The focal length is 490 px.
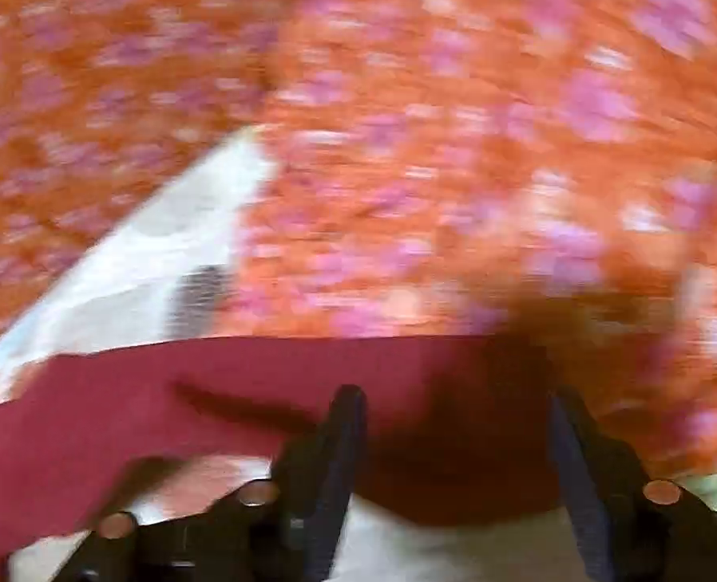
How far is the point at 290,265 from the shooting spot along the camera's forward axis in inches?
11.11

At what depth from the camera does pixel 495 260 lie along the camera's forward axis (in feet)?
0.683

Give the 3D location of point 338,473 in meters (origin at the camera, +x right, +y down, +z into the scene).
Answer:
(-0.005, 0.036, 0.093)

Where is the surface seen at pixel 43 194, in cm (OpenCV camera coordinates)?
(-28.4, -8.0, 36.8)

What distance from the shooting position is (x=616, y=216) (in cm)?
16.9

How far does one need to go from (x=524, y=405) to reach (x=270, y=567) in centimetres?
13.4

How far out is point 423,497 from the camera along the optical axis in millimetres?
182

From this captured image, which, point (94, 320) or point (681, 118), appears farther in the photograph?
point (94, 320)

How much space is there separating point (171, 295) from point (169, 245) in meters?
0.060

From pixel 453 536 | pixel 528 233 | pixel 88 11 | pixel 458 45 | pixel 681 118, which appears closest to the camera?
pixel 681 118

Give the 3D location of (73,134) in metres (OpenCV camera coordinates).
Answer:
(-0.248, -0.126, 0.353)

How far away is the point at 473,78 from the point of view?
0.247 meters

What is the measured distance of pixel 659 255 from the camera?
15.7 centimetres

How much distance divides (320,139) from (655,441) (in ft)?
0.826

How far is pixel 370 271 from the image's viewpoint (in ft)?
0.843

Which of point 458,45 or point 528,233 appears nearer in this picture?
point 528,233

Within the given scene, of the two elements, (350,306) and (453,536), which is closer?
(453,536)

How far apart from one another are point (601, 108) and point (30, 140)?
417 mm

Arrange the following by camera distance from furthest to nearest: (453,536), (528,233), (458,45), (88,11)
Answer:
(88,11) > (458,45) > (528,233) > (453,536)

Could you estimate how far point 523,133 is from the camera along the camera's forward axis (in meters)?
0.209

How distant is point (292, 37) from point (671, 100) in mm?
251

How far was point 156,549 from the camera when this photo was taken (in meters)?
0.074

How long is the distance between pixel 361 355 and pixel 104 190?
31.1 cm
